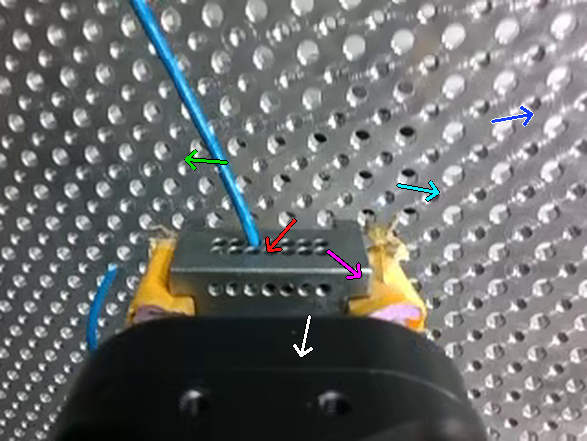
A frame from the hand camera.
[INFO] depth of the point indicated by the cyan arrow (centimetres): 25.7
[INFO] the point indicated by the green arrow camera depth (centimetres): 27.4
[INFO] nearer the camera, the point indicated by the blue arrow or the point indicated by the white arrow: point indicated by the white arrow
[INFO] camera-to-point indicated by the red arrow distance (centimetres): 12.3
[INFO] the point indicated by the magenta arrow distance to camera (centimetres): 11.8
